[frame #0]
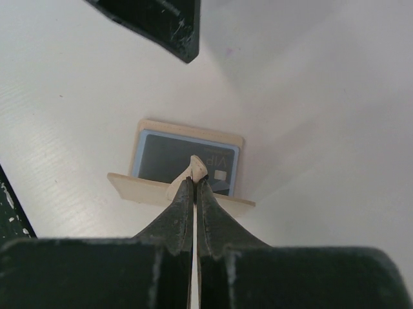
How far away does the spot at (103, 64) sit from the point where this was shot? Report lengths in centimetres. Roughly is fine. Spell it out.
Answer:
Twenty-eight centimetres
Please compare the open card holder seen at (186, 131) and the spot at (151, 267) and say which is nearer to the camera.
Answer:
The spot at (151, 267)
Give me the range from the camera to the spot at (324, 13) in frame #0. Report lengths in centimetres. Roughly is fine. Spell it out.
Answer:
Thirty-one centimetres
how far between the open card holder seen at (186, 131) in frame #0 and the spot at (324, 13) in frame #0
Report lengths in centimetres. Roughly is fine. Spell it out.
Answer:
Twenty centimetres
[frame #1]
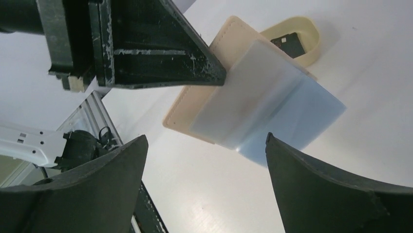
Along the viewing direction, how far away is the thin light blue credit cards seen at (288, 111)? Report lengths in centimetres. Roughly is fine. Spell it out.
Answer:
Eighteen centimetres
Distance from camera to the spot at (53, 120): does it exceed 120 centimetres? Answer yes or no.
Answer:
No
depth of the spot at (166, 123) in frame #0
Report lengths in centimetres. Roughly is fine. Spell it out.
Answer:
Twenty-eight centimetres
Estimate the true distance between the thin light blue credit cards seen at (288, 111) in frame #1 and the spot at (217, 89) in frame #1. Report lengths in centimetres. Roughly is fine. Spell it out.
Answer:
Seven centimetres
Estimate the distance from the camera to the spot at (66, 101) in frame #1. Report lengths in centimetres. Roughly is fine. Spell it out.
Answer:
Sixty-eight centimetres
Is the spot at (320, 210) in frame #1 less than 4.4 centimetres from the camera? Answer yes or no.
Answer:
No
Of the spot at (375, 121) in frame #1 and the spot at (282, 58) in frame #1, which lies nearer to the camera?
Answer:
The spot at (282, 58) in frame #1
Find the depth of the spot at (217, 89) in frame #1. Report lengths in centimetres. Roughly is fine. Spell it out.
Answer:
Sixteen centimetres
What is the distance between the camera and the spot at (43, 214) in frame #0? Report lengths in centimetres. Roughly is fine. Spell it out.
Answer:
Twenty-six centimetres
